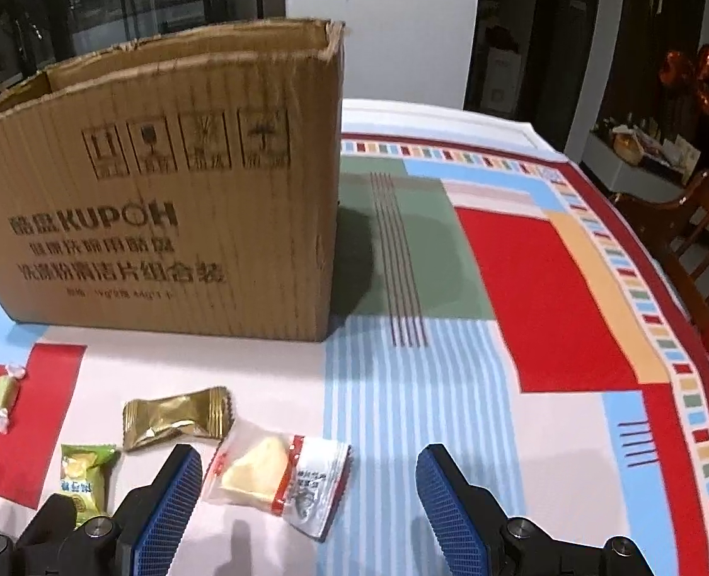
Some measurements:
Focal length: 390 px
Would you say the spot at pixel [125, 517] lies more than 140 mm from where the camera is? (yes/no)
no
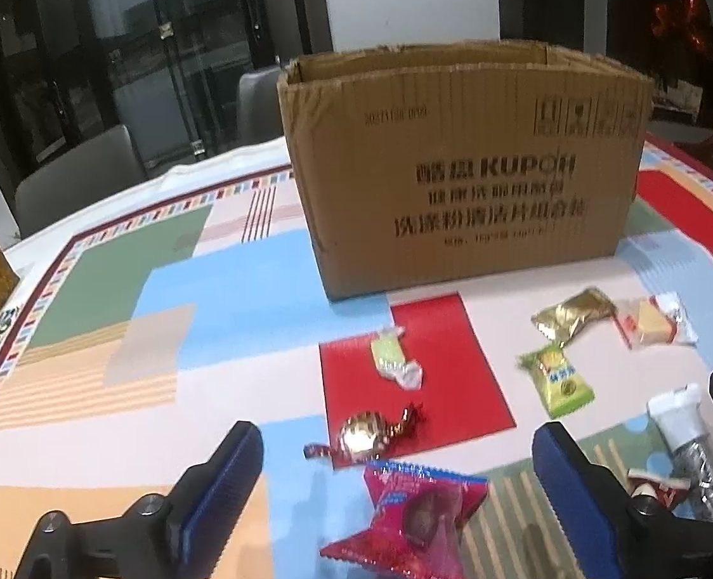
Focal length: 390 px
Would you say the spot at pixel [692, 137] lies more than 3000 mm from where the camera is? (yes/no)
no
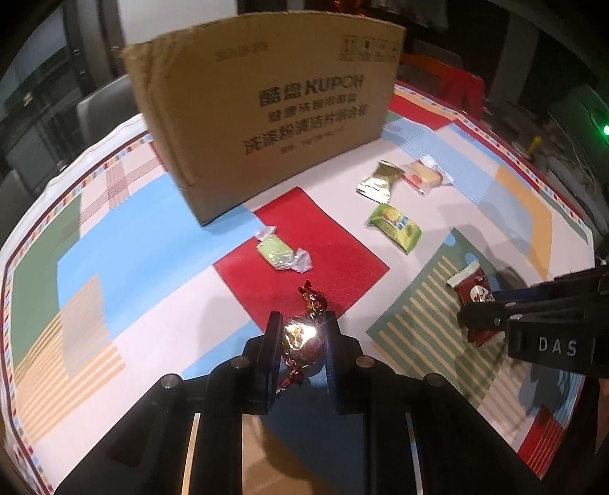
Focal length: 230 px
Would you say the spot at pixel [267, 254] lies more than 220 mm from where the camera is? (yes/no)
no
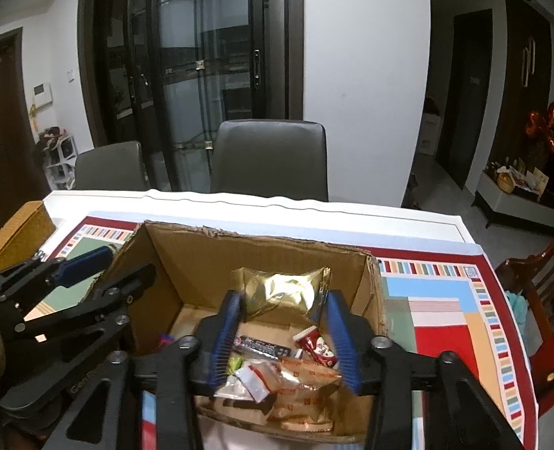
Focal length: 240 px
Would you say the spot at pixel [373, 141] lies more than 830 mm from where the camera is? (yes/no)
yes
